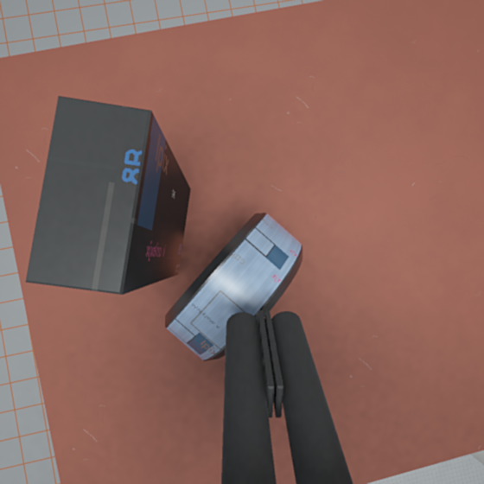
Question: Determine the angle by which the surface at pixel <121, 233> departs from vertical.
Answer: 90°.

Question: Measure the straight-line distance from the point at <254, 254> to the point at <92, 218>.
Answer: 7 centimeters.

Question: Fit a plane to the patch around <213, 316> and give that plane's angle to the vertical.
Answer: 67°.

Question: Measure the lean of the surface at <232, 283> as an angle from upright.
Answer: 87°.

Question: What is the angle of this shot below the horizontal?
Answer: 86°.

